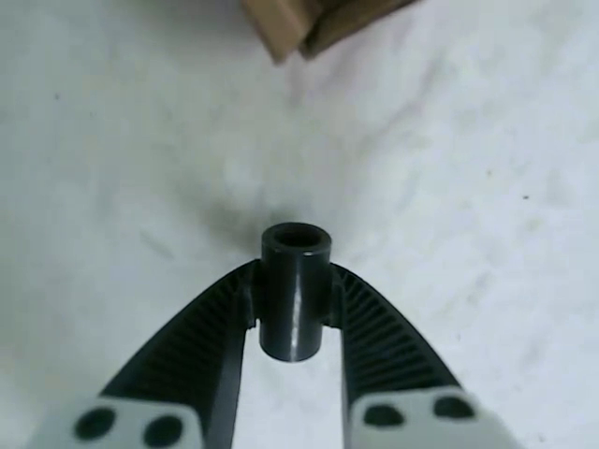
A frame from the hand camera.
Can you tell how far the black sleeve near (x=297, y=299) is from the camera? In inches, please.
4.6 inches.

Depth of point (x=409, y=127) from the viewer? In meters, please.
0.118 meters.

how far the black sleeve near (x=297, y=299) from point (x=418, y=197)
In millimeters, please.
47 millimeters.

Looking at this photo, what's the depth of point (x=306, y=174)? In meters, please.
0.124 meters.

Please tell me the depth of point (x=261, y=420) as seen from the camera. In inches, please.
6.7 inches.

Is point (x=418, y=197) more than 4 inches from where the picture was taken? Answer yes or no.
Yes.

